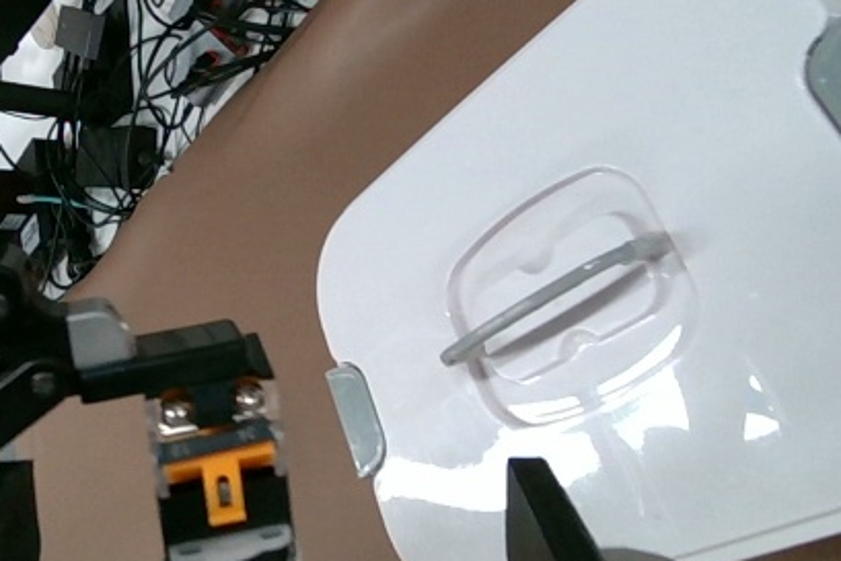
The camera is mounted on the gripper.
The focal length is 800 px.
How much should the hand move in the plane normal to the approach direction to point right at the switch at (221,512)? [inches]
Shift 0.5 inches left and 0.9 inches down.
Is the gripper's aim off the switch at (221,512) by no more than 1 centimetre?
Nope
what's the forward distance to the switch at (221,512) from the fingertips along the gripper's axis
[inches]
Close to 1.0 inches.
